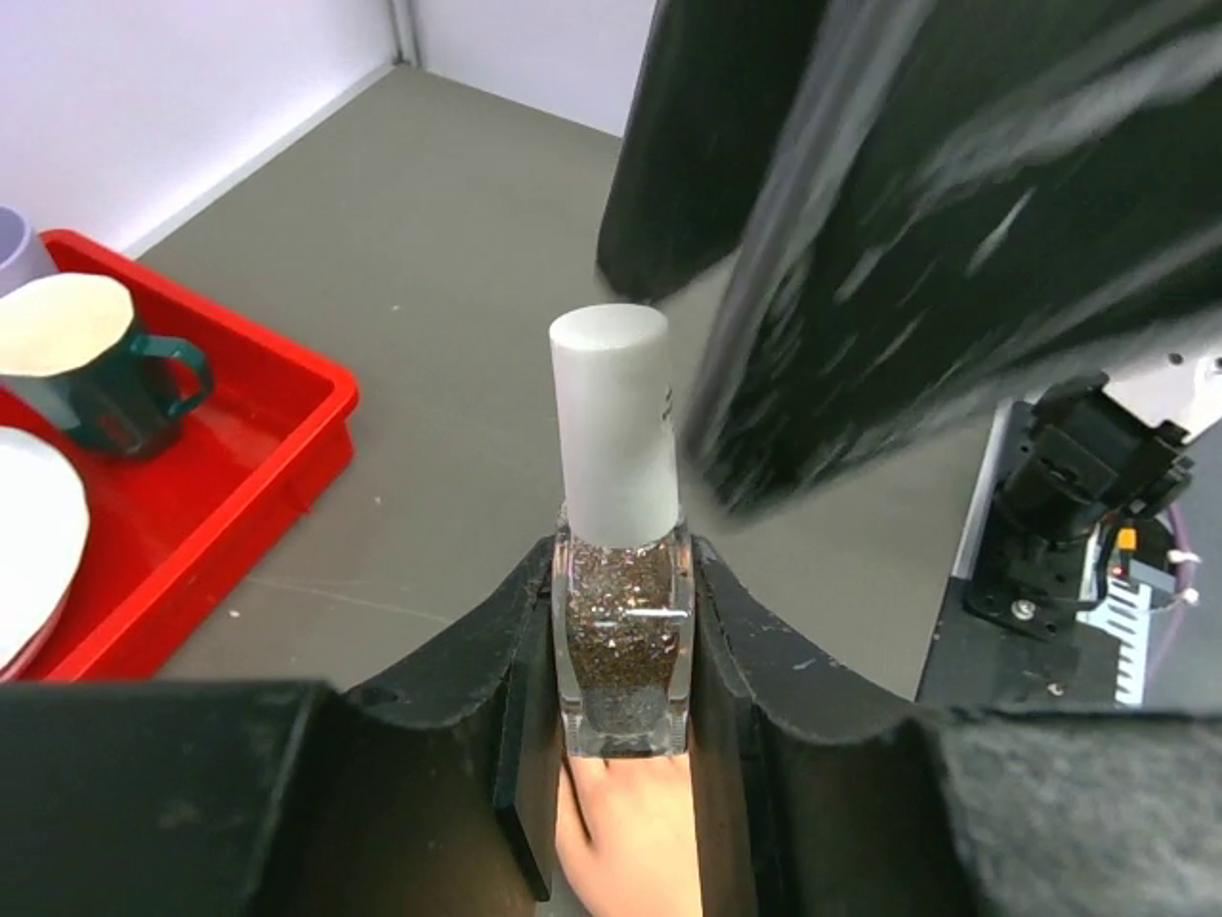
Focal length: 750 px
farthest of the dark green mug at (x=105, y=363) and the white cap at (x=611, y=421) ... the dark green mug
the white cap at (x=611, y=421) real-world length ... 3.3 cm
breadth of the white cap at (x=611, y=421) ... 1.5 cm
